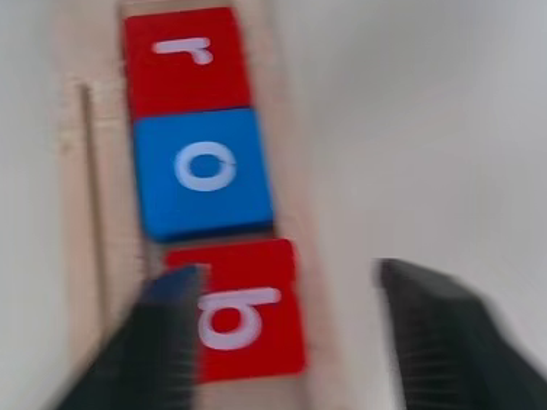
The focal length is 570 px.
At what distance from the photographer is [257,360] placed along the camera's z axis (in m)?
0.126

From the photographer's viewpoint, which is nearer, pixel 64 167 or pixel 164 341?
pixel 164 341

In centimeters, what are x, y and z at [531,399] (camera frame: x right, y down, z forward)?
(2.9, 2.2, 6.4)

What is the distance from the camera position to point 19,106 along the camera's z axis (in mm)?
156

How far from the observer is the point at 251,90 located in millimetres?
153

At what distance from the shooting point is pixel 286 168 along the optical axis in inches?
5.96

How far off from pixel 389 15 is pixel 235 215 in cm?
7.9

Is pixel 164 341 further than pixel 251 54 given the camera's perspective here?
No

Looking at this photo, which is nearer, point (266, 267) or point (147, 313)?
point (147, 313)

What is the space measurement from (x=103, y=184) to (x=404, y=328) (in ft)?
0.298

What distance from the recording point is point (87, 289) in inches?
5.46

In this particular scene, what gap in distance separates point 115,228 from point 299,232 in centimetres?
4.6

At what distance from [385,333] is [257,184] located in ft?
0.157

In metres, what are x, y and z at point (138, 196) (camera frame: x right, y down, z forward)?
(-0.034, -0.002, 0.145)

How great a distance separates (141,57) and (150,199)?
1.63 inches

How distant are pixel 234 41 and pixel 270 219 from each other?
0.172 feet

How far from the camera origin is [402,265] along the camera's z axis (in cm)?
9.5

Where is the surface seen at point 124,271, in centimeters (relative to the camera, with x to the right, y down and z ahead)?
(-3.7, 1.7, 14.0)

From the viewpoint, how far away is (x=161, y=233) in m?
0.136

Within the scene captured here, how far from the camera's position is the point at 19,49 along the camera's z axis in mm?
162

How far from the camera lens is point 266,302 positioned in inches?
5.12
